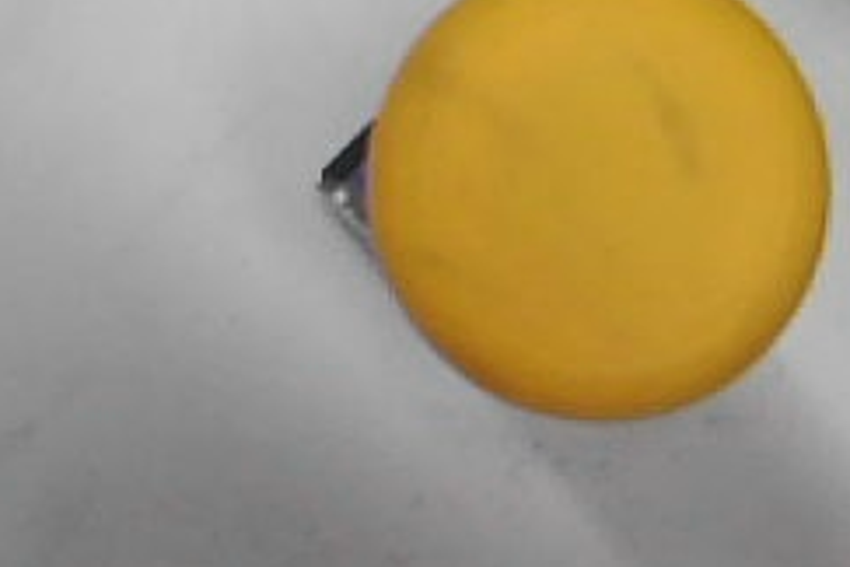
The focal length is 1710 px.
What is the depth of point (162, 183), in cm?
20.8
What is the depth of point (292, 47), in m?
0.211
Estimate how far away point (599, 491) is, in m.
0.210
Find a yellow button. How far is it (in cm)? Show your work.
Pixel: (599, 162)
Edges: (436, 21), (765, 351)
Span in pixels = √((765 − 436)² + (351 − 21)²) = 466 px
True span ≈ 3.8 cm
Distance = focal length × true span / span in pixels = 1710 × 3.8 / 466 = 13.9 cm
